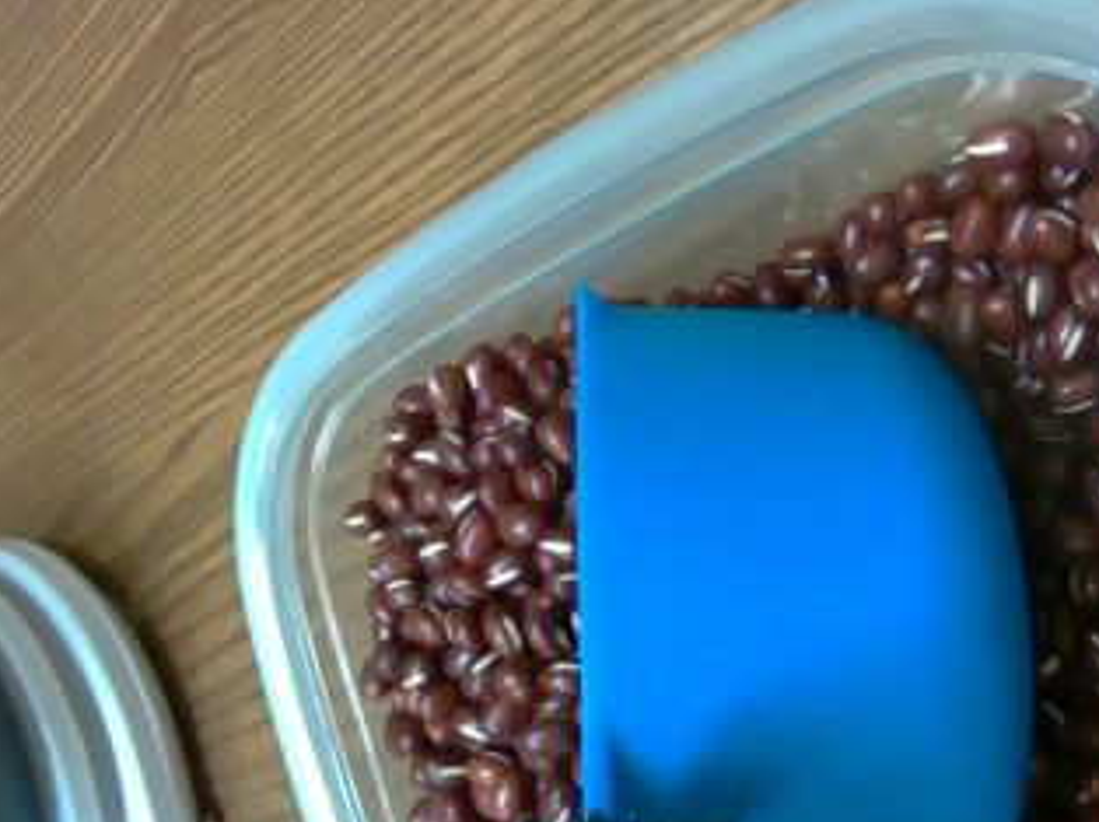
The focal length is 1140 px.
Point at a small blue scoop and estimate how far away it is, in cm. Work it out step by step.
Location: (803, 578)
Endpoints: (582, 631), (1023, 631)
Apparent size = 1023 - 582 = 441 px
Actual size ≈ 4.6 cm
Depth = focal length · actual size / apparent size = 1140 · 4.6 / 441 = 11.9 cm
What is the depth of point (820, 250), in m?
0.155
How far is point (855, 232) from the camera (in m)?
0.152
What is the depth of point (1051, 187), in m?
0.134
